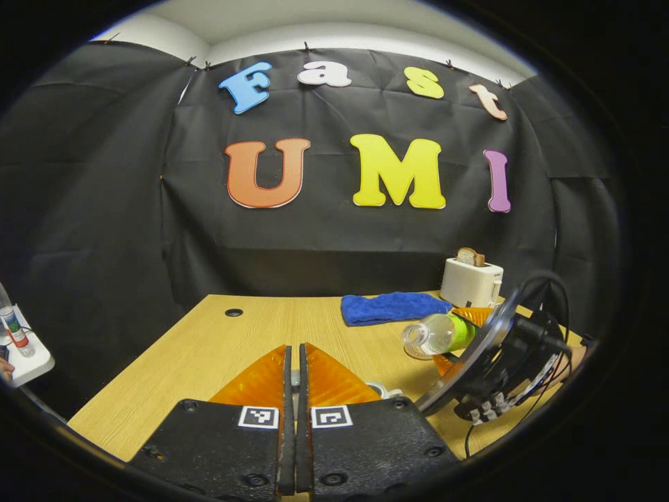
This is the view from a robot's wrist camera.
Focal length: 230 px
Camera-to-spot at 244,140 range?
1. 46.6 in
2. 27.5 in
2
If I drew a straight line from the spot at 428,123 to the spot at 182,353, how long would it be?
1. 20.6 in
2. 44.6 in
2
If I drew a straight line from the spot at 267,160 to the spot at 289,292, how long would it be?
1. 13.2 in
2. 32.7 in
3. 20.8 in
3
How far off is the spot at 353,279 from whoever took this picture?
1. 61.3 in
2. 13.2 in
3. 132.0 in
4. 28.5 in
4
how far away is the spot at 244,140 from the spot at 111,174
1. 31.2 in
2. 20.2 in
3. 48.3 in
2
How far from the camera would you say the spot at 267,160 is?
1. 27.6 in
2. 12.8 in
1
